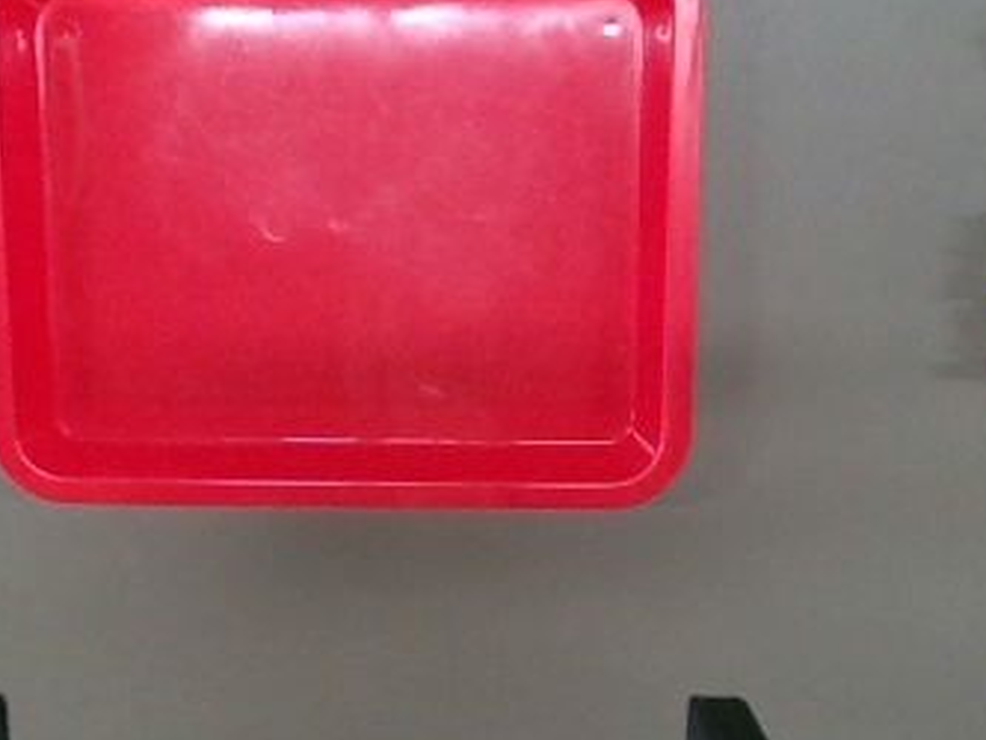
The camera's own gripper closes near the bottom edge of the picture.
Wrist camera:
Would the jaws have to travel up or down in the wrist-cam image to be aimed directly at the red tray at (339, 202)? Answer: Up
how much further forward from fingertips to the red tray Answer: Approximately 39.1 cm
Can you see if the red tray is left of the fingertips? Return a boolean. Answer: True
